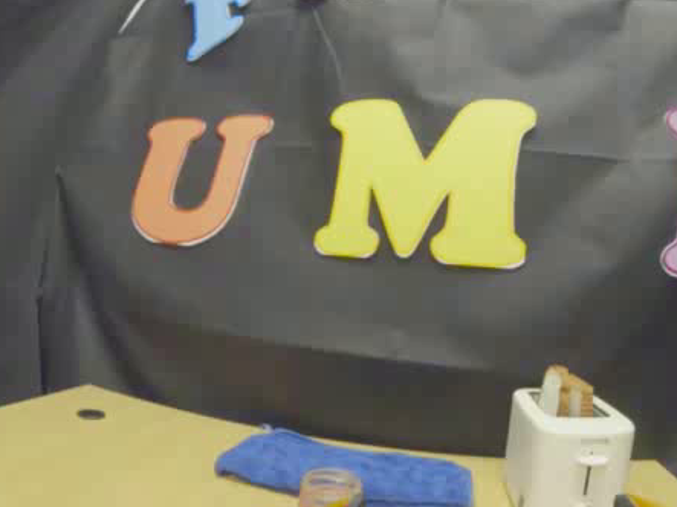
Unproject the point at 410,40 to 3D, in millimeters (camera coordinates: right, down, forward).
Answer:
(108, -469, 862)

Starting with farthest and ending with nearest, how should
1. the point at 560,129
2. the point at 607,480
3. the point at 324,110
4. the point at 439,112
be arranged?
the point at 324,110, the point at 439,112, the point at 560,129, the point at 607,480

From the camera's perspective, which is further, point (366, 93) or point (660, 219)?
point (366, 93)

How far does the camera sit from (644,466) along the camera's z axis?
607 millimetres

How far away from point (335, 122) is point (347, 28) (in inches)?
10.26

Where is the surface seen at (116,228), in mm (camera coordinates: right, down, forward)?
(-530, -73, 1059)

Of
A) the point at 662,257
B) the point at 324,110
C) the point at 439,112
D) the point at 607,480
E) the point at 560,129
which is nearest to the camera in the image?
the point at 607,480

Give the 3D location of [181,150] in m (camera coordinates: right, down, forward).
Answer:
(-0.367, -0.257, 1.041)

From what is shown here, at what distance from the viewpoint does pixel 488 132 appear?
2.486 ft

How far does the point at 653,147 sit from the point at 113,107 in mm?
1279

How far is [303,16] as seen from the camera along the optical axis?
1.000 meters

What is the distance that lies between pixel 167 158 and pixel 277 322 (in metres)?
0.517

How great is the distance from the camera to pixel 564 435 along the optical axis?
456 millimetres

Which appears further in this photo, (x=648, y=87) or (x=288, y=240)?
(x=288, y=240)

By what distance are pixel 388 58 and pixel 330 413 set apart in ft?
2.421

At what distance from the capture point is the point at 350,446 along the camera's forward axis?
0.763m

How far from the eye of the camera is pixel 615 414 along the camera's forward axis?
49.5 centimetres

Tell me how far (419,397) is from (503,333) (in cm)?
18.3

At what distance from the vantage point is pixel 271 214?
0.906 meters

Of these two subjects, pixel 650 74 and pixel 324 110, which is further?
pixel 324 110

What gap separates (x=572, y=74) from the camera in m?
0.717

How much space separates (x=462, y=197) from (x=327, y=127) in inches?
12.25

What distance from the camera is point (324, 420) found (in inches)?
32.02
